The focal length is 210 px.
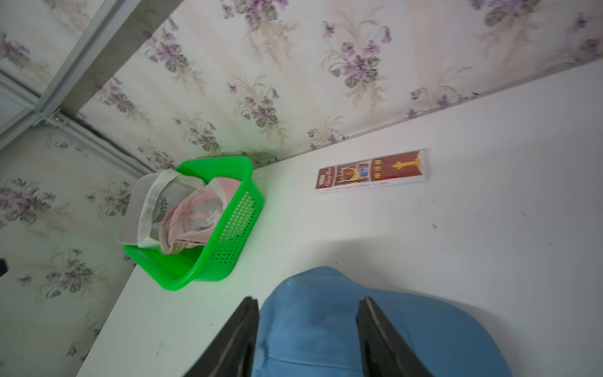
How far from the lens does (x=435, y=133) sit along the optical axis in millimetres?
365

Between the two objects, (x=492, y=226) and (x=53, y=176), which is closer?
(x=492, y=226)

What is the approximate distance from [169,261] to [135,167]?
16.69 inches

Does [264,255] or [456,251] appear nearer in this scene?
[456,251]

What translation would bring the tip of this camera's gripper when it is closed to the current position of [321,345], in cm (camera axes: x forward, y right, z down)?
(7.9, 1.4, 7.1)

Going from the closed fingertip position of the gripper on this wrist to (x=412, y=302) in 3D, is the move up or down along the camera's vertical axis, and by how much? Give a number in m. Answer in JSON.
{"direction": "down", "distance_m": 0.071}

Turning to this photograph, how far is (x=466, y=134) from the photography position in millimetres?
335

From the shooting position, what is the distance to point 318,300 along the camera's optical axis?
20.3 centimetres

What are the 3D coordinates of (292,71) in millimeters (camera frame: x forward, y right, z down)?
(420, -22, -214)

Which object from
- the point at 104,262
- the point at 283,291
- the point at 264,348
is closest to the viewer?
the point at 264,348

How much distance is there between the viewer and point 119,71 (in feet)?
1.589

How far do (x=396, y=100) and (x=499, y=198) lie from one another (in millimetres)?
243

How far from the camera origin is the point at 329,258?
34.1 cm

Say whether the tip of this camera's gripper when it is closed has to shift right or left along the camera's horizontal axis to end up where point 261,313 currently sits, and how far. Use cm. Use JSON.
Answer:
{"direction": "left", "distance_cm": 4.7}

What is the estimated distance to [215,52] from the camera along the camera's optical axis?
1.371 feet

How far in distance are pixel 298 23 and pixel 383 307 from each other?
1.363 ft

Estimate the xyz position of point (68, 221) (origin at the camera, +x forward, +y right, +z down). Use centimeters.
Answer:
(58.8, -65.4, 8.8)

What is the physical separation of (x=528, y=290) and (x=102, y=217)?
95.4cm

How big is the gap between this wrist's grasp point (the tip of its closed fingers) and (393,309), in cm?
18.6

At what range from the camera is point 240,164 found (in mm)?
470

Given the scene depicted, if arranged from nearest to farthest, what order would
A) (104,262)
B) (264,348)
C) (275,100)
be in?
(264,348) → (275,100) → (104,262)

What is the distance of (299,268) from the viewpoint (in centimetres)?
35.8

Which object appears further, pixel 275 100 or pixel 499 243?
pixel 275 100

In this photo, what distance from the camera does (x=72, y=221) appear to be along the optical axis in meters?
0.593

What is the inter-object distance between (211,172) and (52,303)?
50.2cm

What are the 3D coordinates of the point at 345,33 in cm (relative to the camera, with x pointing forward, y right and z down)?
(35.7, 7.1, -24.2)

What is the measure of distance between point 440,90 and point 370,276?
34.3 centimetres
